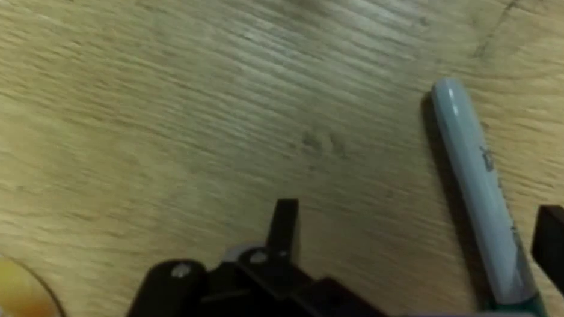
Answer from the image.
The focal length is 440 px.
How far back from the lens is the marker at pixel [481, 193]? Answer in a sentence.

Its depth is about 6.2 inches.

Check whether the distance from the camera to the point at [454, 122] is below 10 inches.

yes

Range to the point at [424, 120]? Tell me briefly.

Roughly 7.0 inches from the viewpoint.

